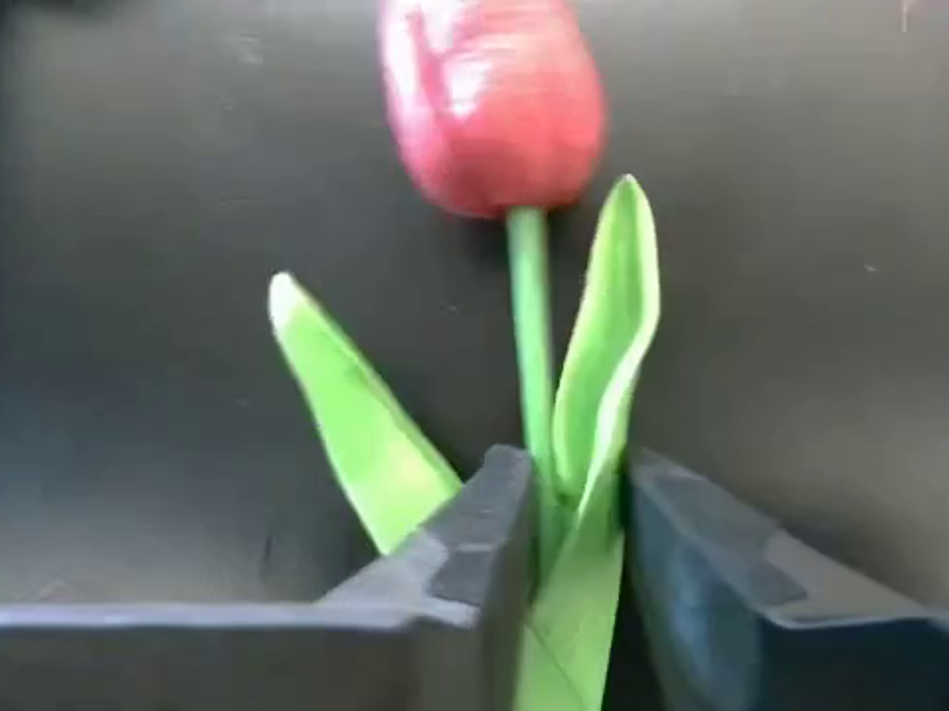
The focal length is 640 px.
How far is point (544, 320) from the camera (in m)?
0.103
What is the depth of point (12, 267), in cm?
12.0
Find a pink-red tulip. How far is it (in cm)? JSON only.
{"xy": [487, 107], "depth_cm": 9.4}
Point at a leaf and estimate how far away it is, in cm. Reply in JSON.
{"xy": [570, 484], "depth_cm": 9.7}
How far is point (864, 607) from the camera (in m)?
0.058
